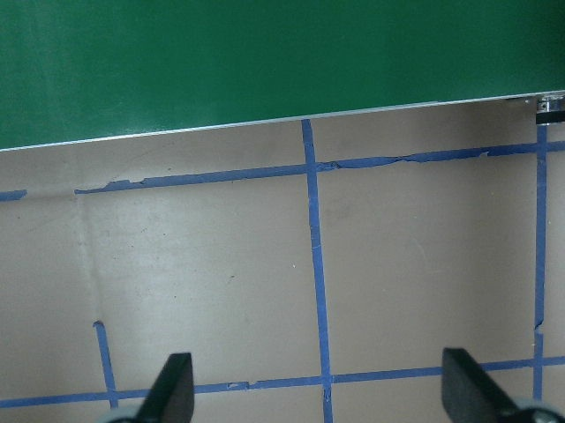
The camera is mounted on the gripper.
(1) How much extra depth does point (418, 285) have over point (509, 16)?
Solution: about 11.6 centimeters
(2) What's the distance from my viewpoint to point (37, 112)?
Solution: about 34.9 centimeters
(3) What's the distance between point (253, 224) and point (509, 16)?
Solution: about 29.4 centimeters
